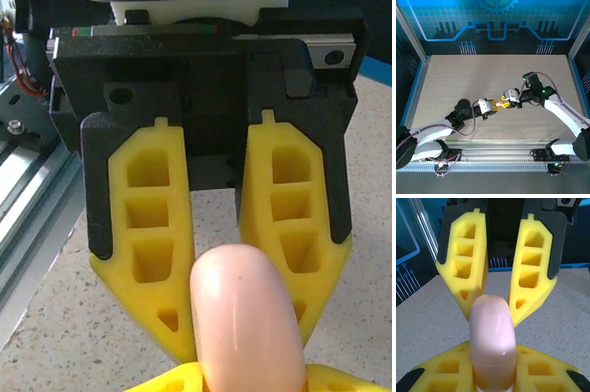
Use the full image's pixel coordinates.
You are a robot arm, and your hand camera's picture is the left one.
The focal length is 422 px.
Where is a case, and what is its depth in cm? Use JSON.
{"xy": [246, 345], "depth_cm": 7.8}
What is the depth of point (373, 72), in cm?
67.0
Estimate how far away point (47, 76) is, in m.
0.404
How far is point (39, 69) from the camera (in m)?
0.398
